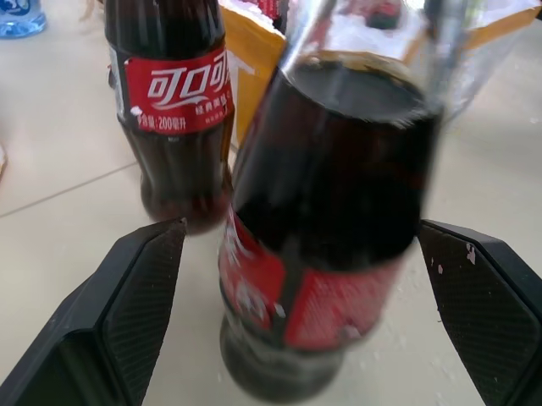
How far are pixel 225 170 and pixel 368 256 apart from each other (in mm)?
132

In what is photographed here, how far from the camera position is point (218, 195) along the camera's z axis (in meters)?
0.205

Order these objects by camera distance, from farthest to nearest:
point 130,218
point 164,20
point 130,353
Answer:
1. point 130,218
2. point 164,20
3. point 130,353

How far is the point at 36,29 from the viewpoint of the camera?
37.1 centimetres

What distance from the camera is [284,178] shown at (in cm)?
8.1

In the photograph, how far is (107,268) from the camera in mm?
68

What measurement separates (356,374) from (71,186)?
212 mm

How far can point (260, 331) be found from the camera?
104 mm

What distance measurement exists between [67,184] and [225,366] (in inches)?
6.57

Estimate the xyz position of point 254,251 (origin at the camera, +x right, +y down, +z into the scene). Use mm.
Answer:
(-4, 13, 92)

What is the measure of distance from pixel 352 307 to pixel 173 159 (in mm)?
116

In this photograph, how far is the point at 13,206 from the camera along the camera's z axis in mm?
213

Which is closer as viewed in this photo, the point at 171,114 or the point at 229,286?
the point at 229,286

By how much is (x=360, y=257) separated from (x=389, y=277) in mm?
20

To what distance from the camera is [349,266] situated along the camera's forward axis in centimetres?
8.4

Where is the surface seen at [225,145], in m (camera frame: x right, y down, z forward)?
(-0.024, -0.032, 0.183)

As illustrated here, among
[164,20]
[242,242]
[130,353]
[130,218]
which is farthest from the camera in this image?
[130,218]

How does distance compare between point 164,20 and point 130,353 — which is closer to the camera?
point 130,353

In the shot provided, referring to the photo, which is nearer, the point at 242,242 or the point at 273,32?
the point at 242,242

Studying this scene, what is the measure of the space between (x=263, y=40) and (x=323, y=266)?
13.8cm

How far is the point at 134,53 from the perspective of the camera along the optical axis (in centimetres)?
13.4

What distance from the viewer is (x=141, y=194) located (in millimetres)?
214

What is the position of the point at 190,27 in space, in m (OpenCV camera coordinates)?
(-0.032, -0.070, 0.132)
